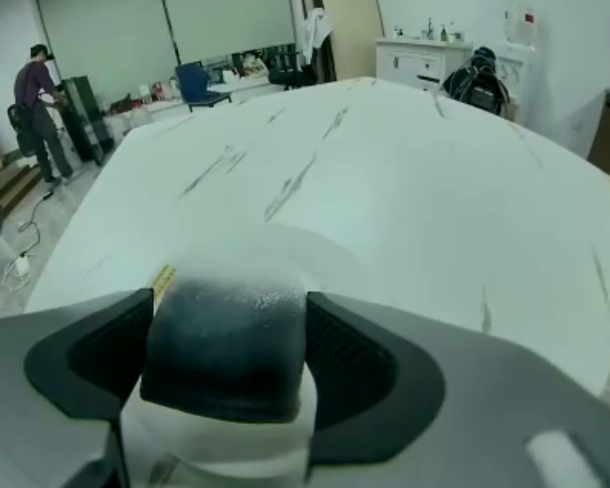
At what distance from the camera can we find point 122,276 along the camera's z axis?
6.20 inches

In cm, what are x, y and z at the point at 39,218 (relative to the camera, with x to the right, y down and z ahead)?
(-253.3, -6.5, 134.7)

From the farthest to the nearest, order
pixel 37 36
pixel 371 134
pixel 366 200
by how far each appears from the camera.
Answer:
pixel 37 36 > pixel 371 134 > pixel 366 200

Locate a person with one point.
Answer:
[34, 112]

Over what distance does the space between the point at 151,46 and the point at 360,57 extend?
287.2 cm

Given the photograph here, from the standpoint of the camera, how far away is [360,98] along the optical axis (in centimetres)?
45.1

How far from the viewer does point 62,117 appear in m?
1.479

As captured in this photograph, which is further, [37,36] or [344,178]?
[37,36]

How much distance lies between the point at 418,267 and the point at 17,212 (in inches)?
135.99

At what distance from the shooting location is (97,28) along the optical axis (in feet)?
4.361

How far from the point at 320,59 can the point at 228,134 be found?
3069 mm

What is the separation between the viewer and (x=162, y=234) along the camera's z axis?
193 mm

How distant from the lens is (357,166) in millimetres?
267

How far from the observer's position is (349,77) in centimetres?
262.4

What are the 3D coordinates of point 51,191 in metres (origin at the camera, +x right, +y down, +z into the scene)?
(-2.881, -0.435, 1.635)

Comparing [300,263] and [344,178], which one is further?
[344,178]

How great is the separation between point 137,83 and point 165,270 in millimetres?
3603

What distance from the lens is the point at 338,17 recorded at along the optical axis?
84.68 inches
